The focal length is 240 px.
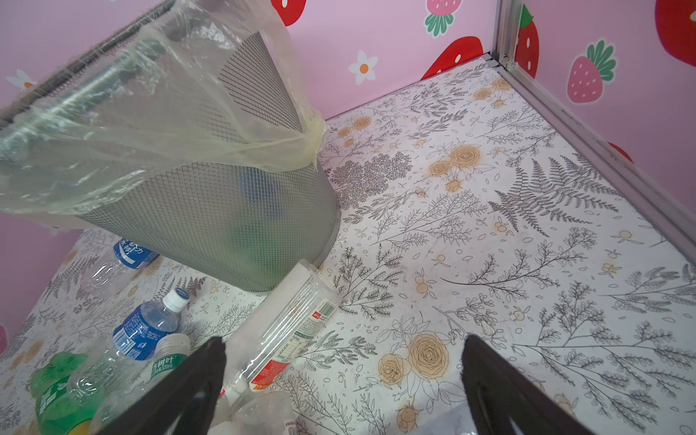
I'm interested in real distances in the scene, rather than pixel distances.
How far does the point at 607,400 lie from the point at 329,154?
1.495 ft

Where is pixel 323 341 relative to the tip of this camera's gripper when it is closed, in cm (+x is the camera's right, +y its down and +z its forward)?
(-2.4, 9.7, 20.3)

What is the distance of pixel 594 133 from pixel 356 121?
38.9 cm

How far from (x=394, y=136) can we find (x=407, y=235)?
200mm

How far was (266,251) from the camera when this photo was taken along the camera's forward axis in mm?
278

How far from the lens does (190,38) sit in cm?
14.2

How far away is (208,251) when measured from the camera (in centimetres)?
24.4

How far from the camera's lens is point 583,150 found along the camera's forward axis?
1.026 feet

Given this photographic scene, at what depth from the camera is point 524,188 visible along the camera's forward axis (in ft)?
1.024

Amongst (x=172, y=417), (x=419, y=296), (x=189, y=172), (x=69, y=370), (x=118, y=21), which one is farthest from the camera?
(x=118, y=21)

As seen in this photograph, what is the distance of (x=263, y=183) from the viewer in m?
0.229

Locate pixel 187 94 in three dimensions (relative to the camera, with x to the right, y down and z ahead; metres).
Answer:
(-0.095, -0.067, 0.147)

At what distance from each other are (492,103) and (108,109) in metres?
0.488

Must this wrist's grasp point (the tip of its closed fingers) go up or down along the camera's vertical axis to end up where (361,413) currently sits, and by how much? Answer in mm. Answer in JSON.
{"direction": "down", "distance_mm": 139}

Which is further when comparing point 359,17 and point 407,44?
point 407,44

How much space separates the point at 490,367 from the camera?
0.251 ft

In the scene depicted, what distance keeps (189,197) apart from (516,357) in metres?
0.318

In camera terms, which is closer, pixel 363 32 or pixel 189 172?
pixel 189 172

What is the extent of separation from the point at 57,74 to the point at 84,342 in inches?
17.36

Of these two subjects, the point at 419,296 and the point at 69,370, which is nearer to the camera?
the point at 419,296

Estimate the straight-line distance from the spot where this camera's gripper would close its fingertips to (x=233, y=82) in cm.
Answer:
16.1

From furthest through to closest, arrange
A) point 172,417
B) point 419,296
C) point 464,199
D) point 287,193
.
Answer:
point 464,199
point 419,296
point 287,193
point 172,417

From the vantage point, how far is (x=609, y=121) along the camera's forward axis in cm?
33.5

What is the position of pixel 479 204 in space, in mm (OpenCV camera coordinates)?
(180, -10, 322)

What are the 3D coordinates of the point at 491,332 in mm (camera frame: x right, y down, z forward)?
(147, 113, 244)

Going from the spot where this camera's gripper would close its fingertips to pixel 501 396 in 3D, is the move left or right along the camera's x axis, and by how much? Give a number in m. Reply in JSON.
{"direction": "right", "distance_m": 0.047}

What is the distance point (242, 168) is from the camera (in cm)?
20.6
